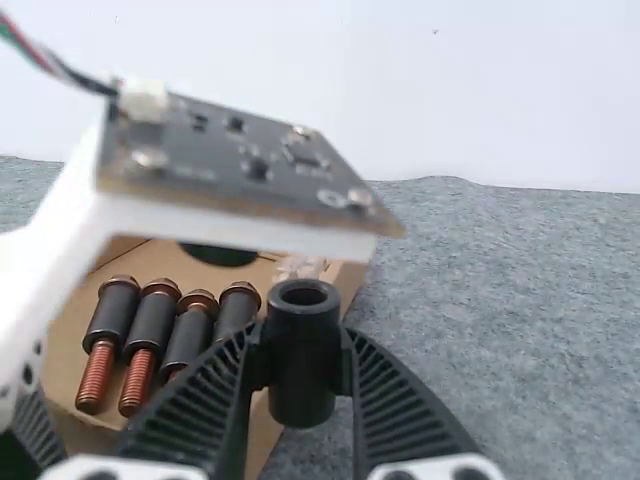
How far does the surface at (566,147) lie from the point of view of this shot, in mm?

410 millimeters

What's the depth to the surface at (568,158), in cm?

41.5 centimeters

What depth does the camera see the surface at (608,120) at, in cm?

39.6 centimeters

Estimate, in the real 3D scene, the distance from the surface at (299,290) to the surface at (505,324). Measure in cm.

16.2 centimeters

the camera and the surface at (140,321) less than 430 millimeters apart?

yes

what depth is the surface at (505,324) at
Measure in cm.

24.0 centimeters

